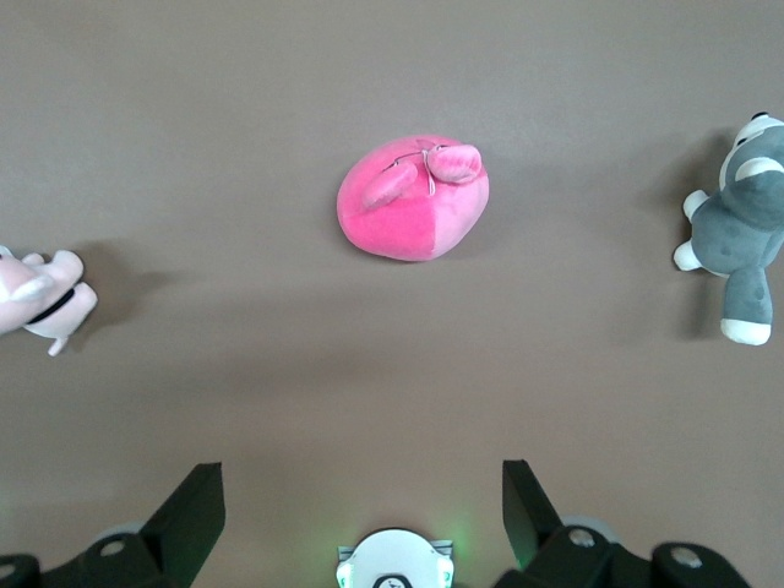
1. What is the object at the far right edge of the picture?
It is a grey and white plush toy.
2. How far does the pink toy at column 413, row 199 lie from the point of view of this shot (centimeters)?
54.5cm
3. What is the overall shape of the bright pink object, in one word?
Round
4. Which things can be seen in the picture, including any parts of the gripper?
Three plush toys, two black gripper fingers and a white device
5. Does reaching the pink toy at column 413, row 199 mean moving the hand left or right?
Right
